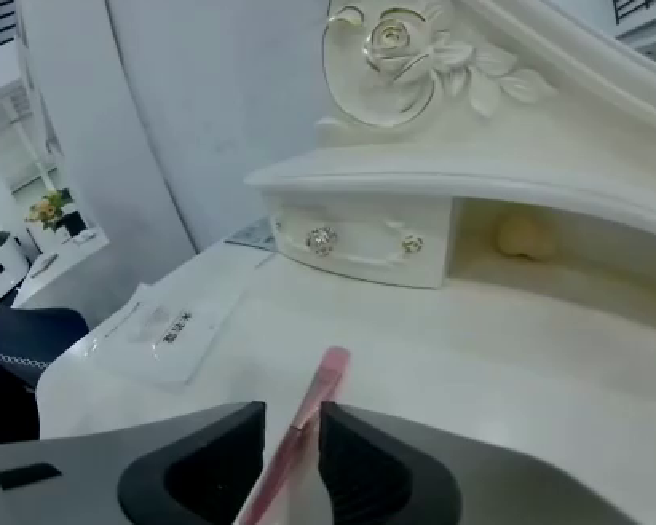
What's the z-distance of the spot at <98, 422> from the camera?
About 10.7 centimetres.
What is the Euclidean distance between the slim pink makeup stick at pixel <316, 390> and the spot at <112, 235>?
77.6 centimetres
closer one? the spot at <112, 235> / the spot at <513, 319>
It looks like the spot at <513, 319> is nearer.
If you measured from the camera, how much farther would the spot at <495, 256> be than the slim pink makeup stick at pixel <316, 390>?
Just about 8.0 centimetres.
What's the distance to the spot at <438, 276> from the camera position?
The camera is 18.1 centimetres from the spot at <438, 276>.
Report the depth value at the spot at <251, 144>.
I'd estimate 40.5 centimetres.
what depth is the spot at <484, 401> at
About 10.8 centimetres.
